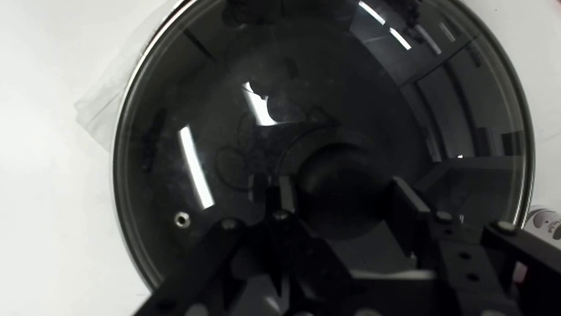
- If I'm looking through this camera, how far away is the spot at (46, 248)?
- Maybe 31.7 cm.
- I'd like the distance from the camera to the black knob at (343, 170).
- The depth is 15.5 cm.
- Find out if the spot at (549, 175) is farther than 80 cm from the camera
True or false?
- False
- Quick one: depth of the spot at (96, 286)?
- Somewhere near 32.4 cm.
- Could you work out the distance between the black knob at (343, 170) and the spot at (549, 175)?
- approx 29.2 cm
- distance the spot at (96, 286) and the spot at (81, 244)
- That's roughly 4.5 cm.
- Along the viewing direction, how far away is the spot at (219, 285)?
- Somewhere near 9.4 cm.
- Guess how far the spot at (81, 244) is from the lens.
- The camera is 31.8 cm from the spot at (81, 244).
